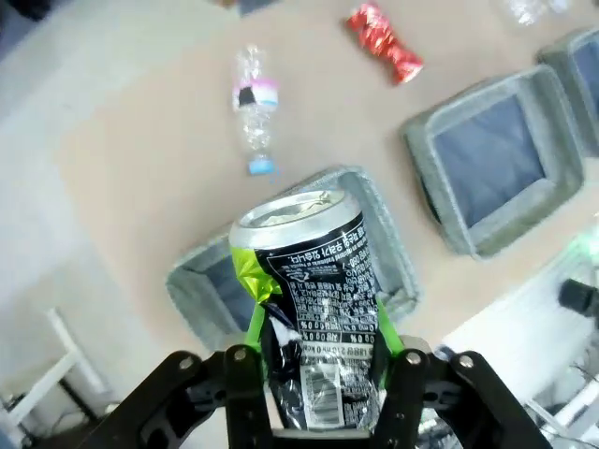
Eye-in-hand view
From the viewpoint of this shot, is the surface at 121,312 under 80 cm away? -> No.
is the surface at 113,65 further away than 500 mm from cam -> Yes.
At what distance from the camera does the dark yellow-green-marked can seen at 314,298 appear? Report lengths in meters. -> 0.119 m.
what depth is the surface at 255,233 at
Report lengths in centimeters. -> 11.7 cm.
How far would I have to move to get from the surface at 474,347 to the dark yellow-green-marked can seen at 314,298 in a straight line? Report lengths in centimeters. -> 75.3 cm.
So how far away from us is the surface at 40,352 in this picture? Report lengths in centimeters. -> 129.1 cm.
